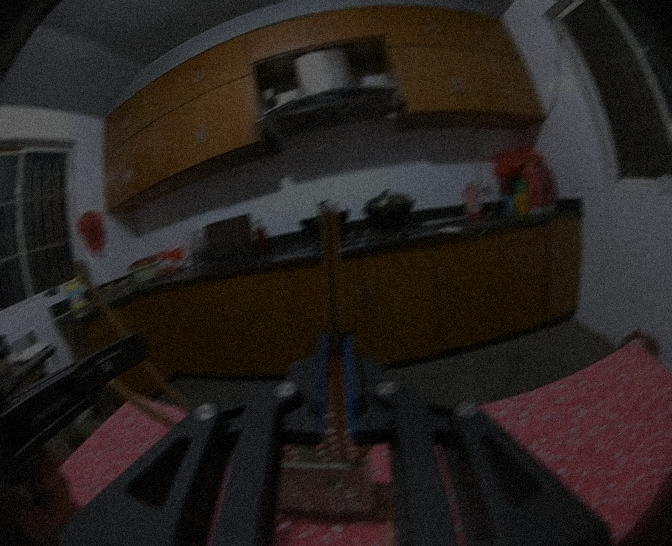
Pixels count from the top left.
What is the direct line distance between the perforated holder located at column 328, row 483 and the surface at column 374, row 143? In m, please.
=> 1.93
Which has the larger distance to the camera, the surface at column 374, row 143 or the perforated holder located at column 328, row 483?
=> surface at column 374, row 143
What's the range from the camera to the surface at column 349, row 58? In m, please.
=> 1.43
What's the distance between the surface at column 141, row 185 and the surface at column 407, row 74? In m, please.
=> 2.08
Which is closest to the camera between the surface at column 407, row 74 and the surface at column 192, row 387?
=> surface at column 407, row 74
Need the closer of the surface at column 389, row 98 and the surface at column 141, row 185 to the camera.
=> surface at column 389, row 98
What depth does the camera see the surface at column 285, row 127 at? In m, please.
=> 1.54
